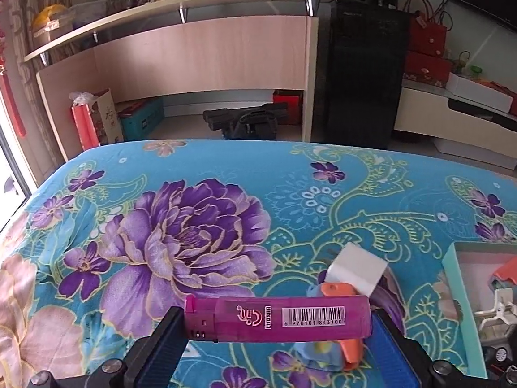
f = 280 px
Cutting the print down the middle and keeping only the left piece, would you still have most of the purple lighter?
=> no
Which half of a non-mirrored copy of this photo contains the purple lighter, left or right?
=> right
